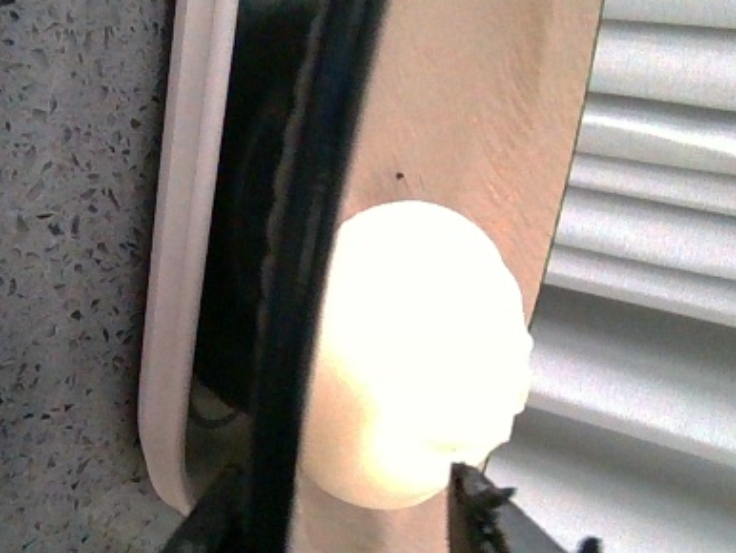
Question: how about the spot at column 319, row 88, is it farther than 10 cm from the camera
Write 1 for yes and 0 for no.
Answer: 0

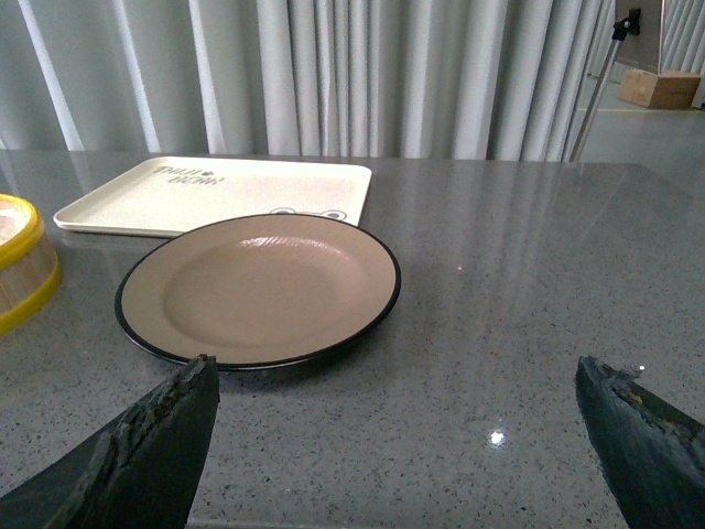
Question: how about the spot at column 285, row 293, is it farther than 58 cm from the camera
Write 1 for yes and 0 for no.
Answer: 0

